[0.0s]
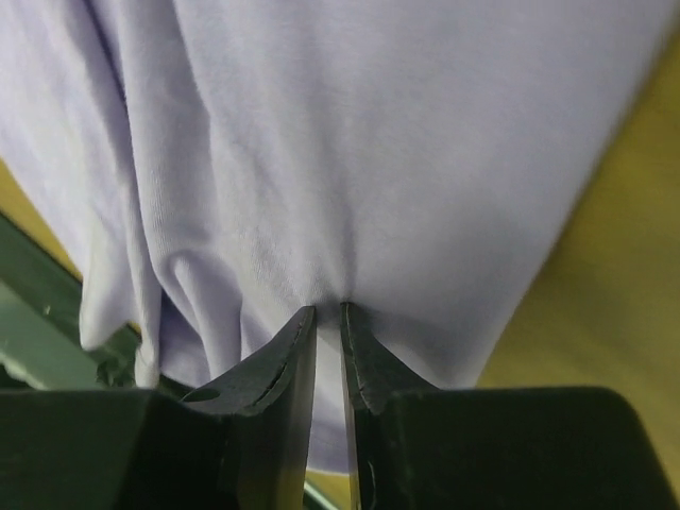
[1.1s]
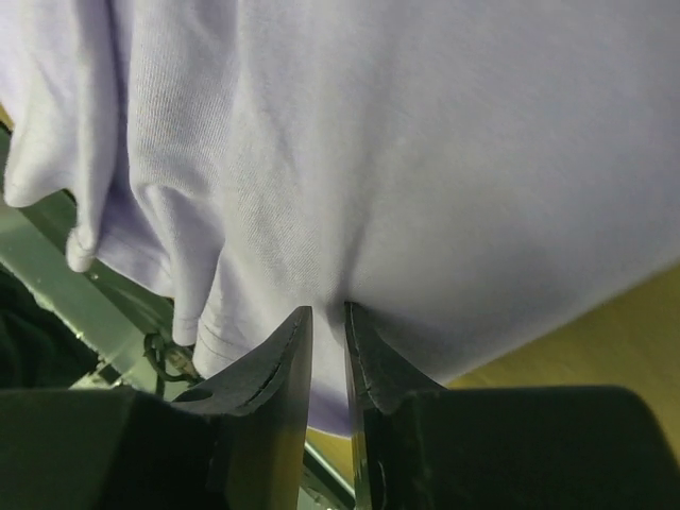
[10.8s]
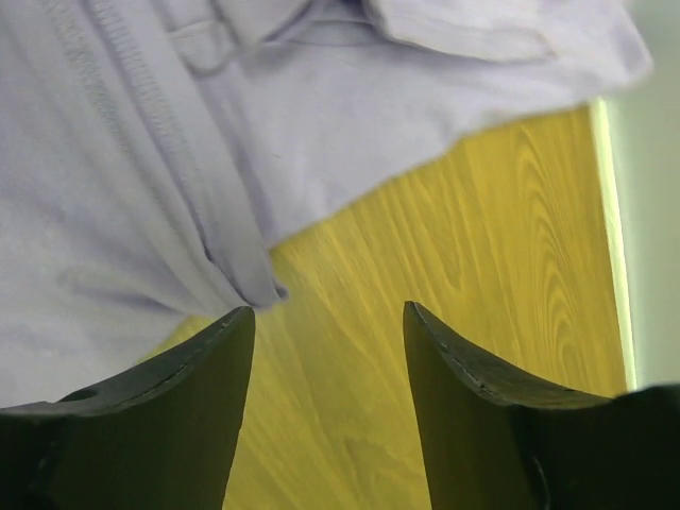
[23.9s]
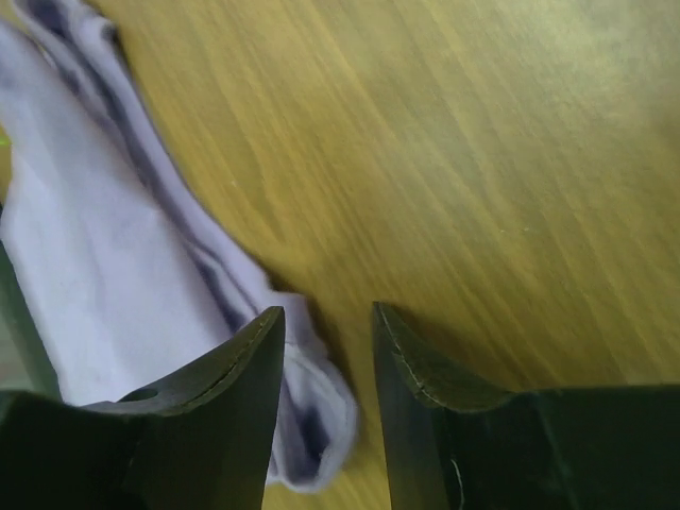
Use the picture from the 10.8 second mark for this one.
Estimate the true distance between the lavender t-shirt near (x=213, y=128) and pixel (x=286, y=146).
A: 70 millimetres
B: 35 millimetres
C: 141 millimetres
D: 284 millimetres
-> B
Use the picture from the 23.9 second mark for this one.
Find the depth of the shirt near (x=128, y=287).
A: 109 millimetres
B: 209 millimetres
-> B
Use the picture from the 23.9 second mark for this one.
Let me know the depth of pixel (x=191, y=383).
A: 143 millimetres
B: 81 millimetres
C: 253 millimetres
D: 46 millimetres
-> B
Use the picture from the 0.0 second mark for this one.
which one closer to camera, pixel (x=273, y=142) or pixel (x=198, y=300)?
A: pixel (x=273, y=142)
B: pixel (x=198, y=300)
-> A
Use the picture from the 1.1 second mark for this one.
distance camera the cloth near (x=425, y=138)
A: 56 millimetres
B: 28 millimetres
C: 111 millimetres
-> C
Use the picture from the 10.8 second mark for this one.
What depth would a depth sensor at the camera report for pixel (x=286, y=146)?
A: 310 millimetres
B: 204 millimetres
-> B
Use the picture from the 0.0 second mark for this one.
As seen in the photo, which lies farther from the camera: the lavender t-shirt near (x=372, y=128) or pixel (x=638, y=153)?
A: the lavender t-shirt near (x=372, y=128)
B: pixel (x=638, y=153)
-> A
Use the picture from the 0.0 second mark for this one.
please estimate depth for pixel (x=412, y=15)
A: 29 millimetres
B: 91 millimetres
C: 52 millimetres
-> B
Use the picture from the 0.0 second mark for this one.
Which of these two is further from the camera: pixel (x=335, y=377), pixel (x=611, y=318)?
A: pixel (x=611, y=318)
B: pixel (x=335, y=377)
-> B
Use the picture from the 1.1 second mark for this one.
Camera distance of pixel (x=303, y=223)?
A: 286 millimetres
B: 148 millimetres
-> B
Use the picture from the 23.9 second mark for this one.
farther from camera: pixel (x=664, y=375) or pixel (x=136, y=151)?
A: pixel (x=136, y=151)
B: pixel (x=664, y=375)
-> A
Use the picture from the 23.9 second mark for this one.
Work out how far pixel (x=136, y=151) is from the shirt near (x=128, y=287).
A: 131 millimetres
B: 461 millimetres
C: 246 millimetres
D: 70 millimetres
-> D
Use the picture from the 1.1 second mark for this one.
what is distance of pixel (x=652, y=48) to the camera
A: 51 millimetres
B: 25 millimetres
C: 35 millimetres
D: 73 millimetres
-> D
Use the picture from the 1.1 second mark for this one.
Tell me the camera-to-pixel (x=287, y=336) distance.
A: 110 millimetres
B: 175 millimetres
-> A
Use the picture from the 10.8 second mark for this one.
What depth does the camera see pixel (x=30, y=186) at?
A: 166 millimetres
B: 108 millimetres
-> A
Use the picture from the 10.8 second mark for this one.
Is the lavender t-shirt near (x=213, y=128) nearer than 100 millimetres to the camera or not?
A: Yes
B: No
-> B
